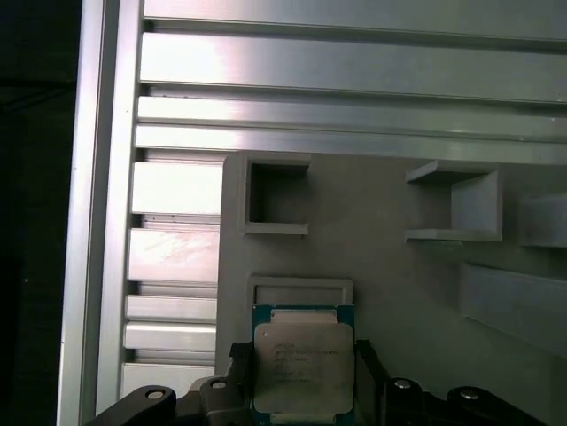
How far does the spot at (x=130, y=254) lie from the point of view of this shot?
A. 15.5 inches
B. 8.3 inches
B
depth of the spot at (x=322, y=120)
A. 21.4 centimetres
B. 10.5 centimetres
A
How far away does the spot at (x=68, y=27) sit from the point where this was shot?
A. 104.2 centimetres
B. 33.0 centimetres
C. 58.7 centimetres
A
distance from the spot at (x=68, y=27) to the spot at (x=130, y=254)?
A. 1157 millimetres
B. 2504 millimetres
A
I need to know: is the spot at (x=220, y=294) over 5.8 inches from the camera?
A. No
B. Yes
B
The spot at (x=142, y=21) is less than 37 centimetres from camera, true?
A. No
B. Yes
B
